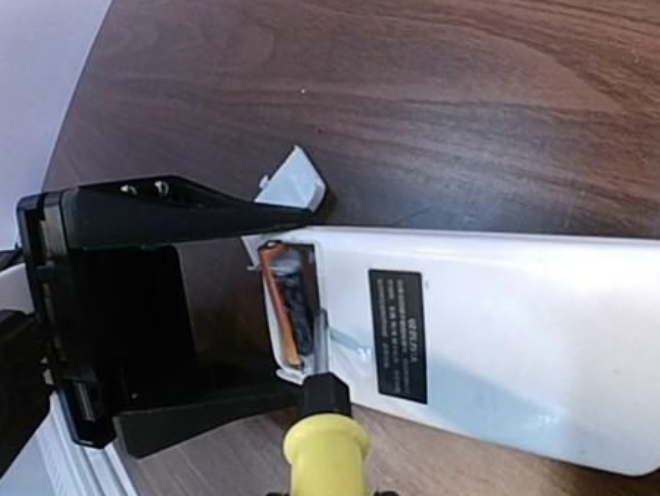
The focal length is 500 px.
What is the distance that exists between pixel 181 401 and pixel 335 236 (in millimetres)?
84

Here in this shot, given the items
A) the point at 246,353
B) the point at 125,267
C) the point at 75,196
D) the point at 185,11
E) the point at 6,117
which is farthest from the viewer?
the point at 6,117

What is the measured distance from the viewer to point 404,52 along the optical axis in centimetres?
18.4

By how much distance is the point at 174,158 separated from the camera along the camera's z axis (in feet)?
0.988

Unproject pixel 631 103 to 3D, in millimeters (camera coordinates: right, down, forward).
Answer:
(86, -41, 121)

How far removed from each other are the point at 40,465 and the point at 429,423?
456 millimetres

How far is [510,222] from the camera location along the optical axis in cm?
14.2

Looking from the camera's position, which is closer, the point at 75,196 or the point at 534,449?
the point at 534,449

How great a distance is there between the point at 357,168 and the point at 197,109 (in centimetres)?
14.8

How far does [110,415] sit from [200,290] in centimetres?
9.1

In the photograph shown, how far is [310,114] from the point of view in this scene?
0.216m

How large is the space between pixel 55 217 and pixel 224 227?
59 millimetres

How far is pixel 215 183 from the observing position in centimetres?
26.0

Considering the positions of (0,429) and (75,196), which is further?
(75,196)

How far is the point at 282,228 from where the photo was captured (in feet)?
0.518

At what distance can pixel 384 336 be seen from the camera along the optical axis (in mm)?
135

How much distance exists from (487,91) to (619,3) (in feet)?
0.179

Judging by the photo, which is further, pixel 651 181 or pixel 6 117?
pixel 6 117

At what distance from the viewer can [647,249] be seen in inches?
3.44

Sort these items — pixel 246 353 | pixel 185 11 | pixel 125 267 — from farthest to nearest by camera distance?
1. pixel 185 11
2. pixel 246 353
3. pixel 125 267

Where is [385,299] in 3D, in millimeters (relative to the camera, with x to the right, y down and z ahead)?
(15, 14, 132)

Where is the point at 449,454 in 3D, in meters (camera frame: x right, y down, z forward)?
(0.036, 0.063, 0.140)

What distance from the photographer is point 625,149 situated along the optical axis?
0.395 feet
